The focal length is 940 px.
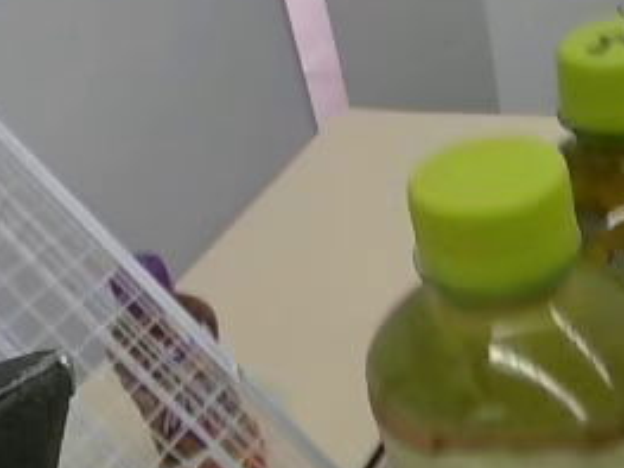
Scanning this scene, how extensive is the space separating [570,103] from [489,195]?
5.8cm

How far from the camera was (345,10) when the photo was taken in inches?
37.96

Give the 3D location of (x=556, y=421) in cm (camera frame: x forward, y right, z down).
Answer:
(19.2, 5.1, 3.9)

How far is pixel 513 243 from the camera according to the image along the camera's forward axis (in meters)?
0.186

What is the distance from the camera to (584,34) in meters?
0.237

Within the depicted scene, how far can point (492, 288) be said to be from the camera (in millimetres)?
192

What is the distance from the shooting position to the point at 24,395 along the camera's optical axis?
0.278 feet

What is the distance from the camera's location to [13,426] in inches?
3.18

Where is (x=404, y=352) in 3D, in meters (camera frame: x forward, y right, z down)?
(0.210, 0.021, 0.027)

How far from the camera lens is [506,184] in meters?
0.189

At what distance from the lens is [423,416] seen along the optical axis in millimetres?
203

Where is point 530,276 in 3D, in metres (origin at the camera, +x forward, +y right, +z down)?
(0.191, 0.045, 0.009)

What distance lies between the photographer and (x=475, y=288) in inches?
7.59
